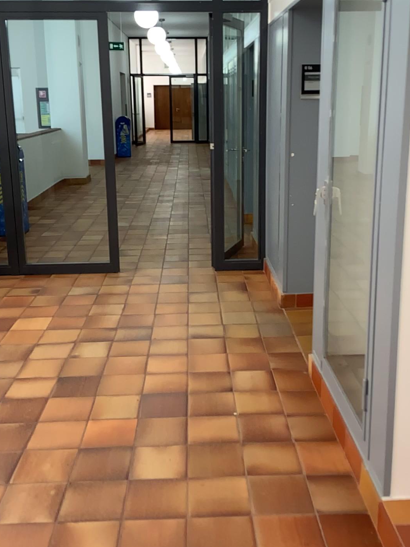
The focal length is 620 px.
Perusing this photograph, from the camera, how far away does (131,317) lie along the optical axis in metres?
4.52

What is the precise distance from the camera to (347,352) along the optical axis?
11.4ft

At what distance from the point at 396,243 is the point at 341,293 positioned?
140 centimetres

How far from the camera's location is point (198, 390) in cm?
344

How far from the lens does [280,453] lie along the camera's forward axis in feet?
9.33

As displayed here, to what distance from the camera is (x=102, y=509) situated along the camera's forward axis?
2.49m

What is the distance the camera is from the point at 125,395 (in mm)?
3382

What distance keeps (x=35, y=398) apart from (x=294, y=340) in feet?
5.51

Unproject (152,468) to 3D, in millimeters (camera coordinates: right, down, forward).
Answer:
(-228, 838, 2748)

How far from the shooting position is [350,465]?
2725 mm

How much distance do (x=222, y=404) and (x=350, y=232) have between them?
1.15 meters

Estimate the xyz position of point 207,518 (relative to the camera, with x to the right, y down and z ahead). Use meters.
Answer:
(0.01, 0.93, 2.43)

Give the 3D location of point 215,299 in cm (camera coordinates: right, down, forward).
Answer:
(9, 20, 484)

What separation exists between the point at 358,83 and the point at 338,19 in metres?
0.34

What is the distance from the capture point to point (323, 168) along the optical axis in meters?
3.28

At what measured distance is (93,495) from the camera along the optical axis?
8.45ft
